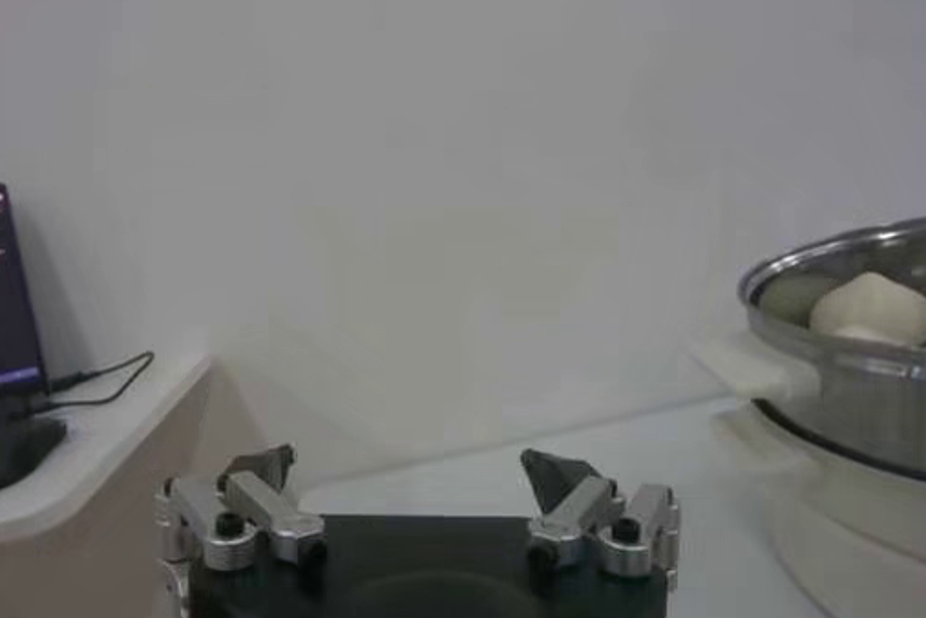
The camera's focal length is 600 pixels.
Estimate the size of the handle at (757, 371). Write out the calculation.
Real size ≈ 8.0 cm
Edge pixels: (701, 342), (805, 396)
Apparent size = √((805 - 701)² + (396 - 342)²) = 117 px
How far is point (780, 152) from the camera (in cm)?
65.3
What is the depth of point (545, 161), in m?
0.664
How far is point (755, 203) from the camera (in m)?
0.667
